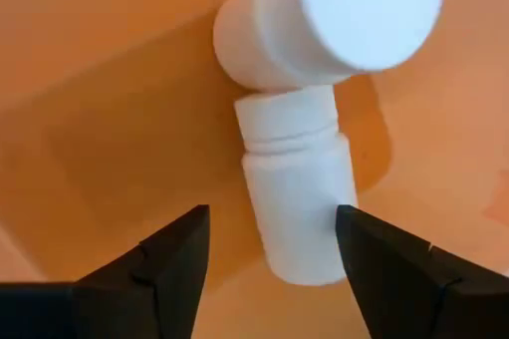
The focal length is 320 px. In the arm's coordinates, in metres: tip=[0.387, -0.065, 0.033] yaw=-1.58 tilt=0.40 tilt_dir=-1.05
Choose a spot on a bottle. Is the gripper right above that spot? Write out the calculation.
Bottle: pixel (297, 164)
Spot straight below the gripper: (261, 209)
Gap right in the image ≈ 0.009 m
Gap up in the image ≈ 0.018 m
Image right, in the arm's axes = (cos(yaw), sin(yaw)) = (cos(-1.58), sin(-1.58)) = (-0.009, -1.000)
Image up, in the arm's axes = (-sin(yaw), cos(yaw)) = (1.000, -0.009)
Move = gap right × image right + gap up × image up = 0.009 × (-0.009, -1.000) + 0.018 × (1.000, -0.009) = (0.018, -0.009) m
Target = tip + move = (0.387, -0.065) + (0.018, -0.009) = (0.405, -0.074) m
Length of the move = √(0.018² + (-0.009)²) = 0.02012 m
Lined up (within 0.02 m)? 0.02012 ≥ 0.02, so no
